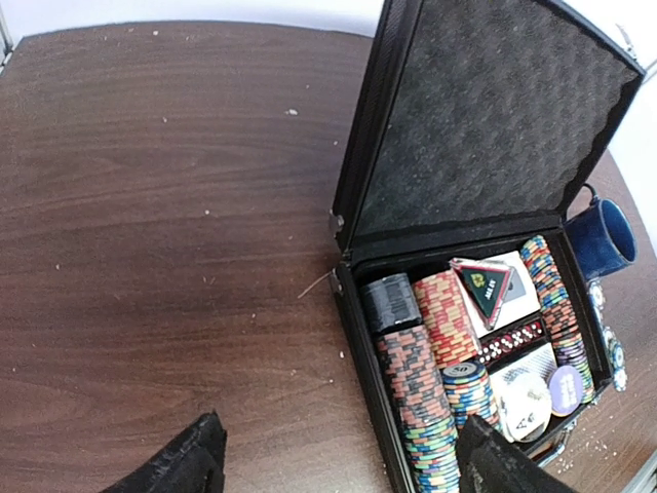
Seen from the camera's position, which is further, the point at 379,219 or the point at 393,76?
the point at 379,219

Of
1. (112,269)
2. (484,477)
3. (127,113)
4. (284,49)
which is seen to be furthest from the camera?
(284,49)

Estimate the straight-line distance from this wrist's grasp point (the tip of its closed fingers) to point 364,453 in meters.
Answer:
0.165

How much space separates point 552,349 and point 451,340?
0.475 ft

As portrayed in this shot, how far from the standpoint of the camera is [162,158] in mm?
264

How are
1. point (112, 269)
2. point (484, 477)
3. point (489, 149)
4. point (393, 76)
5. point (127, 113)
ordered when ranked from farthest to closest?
point (127, 113) → point (489, 149) → point (112, 269) → point (393, 76) → point (484, 477)

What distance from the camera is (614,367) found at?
347mm

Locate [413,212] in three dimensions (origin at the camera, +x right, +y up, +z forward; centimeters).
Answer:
(5.7, 3.4, 25.7)

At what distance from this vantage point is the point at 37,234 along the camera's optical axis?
20.5cm

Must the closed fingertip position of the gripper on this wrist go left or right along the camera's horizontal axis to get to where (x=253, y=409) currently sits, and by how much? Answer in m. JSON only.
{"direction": "left", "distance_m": 0.059}

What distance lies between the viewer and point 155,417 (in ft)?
0.635

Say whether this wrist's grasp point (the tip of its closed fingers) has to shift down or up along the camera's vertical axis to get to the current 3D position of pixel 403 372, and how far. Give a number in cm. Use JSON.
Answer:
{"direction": "down", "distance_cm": 2.5}

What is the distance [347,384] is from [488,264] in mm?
163

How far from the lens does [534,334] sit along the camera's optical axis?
29.6 cm

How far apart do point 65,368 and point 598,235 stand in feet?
1.687

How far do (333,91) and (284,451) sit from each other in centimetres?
35.2

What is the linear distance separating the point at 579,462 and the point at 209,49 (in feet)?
2.091

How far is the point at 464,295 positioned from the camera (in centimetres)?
27.7

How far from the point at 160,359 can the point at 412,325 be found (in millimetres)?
178

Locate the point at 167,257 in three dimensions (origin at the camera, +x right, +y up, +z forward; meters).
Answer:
(-0.127, -0.001, 0.237)

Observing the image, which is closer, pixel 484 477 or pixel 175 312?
pixel 484 477

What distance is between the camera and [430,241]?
0.271 m

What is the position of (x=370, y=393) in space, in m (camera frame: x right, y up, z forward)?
(0.023, -0.097, 0.232)

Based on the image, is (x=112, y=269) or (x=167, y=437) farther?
(x=112, y=269)

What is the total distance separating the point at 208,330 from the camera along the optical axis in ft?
0.749

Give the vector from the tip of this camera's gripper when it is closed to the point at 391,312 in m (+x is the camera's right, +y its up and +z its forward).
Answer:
(0.036, 0.014, 0.142)

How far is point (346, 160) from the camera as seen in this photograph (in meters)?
0.212
